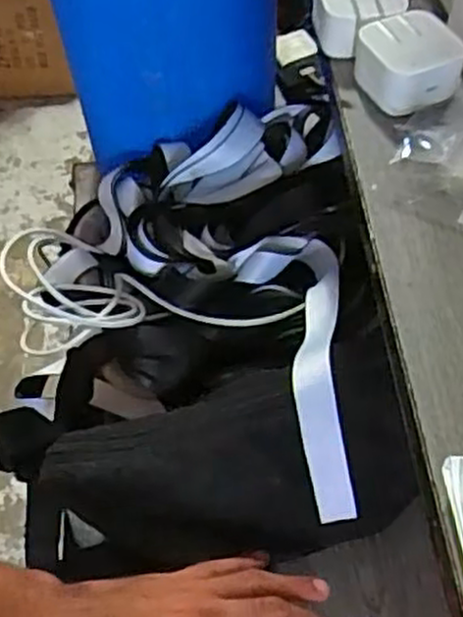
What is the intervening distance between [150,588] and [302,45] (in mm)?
625

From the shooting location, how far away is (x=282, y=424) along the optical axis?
484mm

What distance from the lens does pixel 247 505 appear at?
1.633 feet

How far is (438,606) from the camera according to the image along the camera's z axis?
1.716 feet

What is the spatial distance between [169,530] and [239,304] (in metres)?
0.17

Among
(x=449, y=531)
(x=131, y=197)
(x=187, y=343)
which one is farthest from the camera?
(x=131, y=197)

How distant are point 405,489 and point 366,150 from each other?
0.805ft

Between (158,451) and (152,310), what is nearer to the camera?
(158,451)

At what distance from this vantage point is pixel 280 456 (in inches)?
19.01

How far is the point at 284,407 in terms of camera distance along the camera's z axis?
48.6 centimetres

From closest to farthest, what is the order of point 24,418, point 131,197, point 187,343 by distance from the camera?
point 24,418 → point 187,343 → point 131,197

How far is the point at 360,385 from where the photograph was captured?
485 millimetres

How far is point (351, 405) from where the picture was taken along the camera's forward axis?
1.614 feet

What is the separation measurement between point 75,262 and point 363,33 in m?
0.33

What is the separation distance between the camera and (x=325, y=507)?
50.3 cm

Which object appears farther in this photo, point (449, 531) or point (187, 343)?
point (187, 343)

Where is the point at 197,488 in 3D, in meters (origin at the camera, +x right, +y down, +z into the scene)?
(-0.022, 0.120, 0.493)

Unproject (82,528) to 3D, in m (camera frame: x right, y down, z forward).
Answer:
(-0.116, 0.172, 0.575)

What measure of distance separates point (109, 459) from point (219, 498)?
7.8cm

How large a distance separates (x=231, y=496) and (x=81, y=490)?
0.10 metres

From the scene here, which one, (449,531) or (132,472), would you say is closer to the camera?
(449,531)

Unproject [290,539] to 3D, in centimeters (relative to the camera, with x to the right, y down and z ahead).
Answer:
(4.2, 16.4, 52.4)

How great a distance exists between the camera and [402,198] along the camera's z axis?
36.6cm
